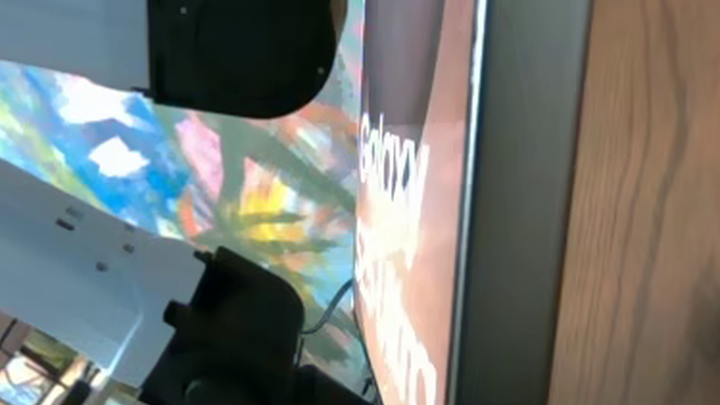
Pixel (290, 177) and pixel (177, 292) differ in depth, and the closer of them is pixel (177, 292).
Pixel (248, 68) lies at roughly 222mm from the camera.
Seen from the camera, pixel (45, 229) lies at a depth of 287mm.
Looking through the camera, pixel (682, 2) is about 489mm away.
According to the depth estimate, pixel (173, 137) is 1178mm from the camera.
